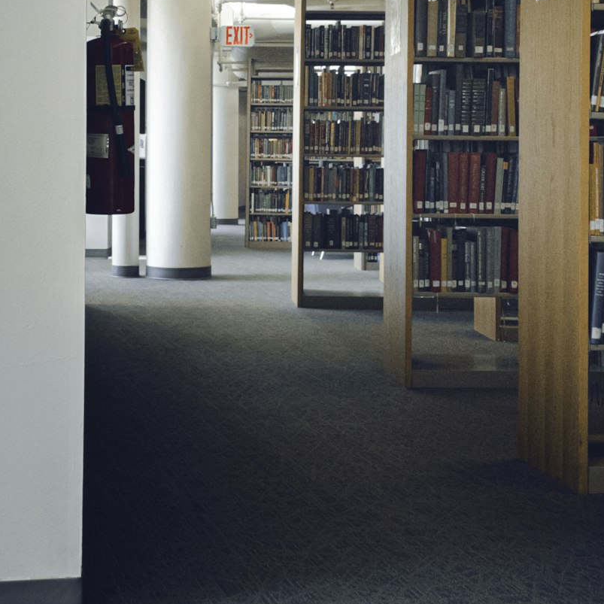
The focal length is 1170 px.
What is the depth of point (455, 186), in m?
6.051
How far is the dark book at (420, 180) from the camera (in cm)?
604.7
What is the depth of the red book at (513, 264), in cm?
607.0
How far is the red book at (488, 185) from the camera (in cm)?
611.3
